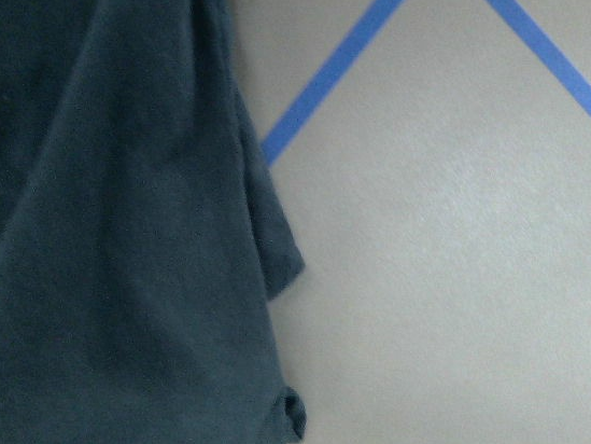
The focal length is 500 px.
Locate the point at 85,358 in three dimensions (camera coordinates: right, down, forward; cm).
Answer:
(-8.7, 5.7, 20.9)

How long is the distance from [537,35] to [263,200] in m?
0.15

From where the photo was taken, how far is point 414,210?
0.24m

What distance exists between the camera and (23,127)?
0.20m

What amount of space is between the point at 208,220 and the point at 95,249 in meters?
0.05

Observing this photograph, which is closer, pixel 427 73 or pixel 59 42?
pixel 59 42

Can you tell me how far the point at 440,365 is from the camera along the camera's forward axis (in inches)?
10.28

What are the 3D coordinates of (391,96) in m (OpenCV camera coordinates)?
(0.044, -0.057, 0.225)

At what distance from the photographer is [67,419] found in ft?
0.69

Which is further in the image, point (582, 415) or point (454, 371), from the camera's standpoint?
point (582, 415)

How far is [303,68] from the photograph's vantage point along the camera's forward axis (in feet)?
0.69

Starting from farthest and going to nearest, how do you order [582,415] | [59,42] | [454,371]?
[582,415] → [454,371] → [59,42]

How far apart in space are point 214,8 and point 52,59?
0.216 feet

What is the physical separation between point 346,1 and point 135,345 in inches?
6.72

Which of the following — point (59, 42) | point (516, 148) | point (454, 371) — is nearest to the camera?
point (59, 42)

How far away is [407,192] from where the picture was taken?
237 mm

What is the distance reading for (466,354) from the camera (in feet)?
0.86

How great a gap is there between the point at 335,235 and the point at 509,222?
0.09m

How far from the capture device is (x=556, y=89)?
0.785 feet

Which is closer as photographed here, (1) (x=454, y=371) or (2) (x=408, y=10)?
(2) (x=408, y=10)

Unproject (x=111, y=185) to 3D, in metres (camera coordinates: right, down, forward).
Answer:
(-0.074, -0.015, 0.202)

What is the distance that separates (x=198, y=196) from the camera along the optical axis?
214 millimetres
